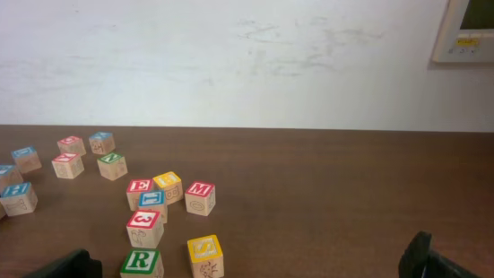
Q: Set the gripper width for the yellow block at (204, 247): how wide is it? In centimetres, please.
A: 3.0 cm
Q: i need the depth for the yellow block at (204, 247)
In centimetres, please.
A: 28.9 cm
